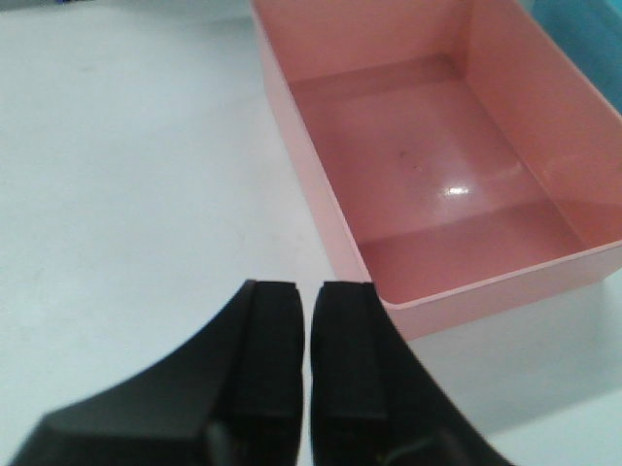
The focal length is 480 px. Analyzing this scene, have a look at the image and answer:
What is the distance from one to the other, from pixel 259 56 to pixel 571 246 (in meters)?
0.340

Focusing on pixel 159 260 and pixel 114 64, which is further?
pixel 114 64

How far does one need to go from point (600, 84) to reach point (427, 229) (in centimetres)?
23.4

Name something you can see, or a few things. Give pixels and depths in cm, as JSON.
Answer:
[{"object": "pink box", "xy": [437, 185], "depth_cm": 42.3}]

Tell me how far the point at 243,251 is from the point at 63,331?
136mm

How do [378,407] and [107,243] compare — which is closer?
[378,407]

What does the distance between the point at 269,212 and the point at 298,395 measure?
319mm

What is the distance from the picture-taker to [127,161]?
0.414 m

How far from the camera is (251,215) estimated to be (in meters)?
0.394

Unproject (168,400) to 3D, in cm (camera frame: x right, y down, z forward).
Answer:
(-1.8, 2.6, 6.6)

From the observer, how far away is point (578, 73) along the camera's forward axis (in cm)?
36.8

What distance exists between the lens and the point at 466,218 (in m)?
0.405

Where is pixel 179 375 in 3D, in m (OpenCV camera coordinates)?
(-0.018, 0.025, 0.074)

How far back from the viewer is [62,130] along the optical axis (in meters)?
0.427

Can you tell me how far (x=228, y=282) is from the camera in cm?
36.3

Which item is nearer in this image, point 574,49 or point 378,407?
point 378,407

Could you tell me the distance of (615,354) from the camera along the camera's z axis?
35.0 centimetres

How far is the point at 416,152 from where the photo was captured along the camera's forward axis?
1.451 ft
